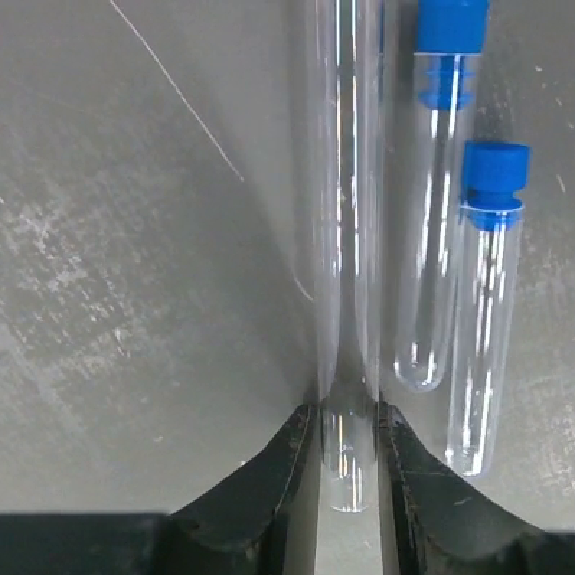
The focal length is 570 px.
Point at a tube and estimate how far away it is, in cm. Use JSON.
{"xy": [345, 90], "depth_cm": 11.4}
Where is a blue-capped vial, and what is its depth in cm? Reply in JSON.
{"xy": [496, 173], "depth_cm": 11.6}
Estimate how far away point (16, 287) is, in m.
0.127
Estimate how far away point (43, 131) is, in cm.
11.3
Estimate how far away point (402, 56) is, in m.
0.113
